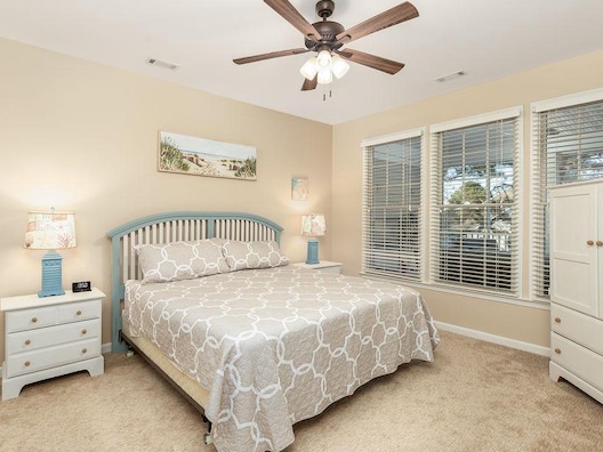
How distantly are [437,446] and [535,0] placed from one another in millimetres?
2759

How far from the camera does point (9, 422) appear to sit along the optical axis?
1926 mm

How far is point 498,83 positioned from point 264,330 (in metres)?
3.36

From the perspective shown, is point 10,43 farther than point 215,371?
Yes

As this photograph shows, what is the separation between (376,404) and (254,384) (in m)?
1.07

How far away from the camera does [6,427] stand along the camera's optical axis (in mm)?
1881

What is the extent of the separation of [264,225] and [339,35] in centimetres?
252

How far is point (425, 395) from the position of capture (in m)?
2.41

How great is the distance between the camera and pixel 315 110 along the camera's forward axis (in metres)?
4.33

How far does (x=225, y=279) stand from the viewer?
2.96 m

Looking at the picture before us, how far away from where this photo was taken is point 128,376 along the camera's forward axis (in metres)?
2.54

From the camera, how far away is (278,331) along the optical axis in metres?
1.77

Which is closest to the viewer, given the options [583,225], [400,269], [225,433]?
[225,433]

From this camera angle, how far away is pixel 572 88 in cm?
302

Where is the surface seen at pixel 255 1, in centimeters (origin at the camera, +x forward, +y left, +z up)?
(213, 30, 145)

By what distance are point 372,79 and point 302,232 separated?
202 cm

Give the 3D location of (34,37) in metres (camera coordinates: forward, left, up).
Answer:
(2.48, 2.08, 1.47)

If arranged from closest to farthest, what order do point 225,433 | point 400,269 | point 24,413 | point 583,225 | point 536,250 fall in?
point 225,433, point 24,413, point 583,225, point 536,250, point 400,269

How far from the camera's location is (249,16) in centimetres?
228

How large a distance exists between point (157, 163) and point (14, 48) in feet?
4.52

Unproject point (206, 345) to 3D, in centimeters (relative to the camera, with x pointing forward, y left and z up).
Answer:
(176, 51, -63)

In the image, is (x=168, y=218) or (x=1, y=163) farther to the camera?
(x=168, y=218)

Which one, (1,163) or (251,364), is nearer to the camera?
(251,364)
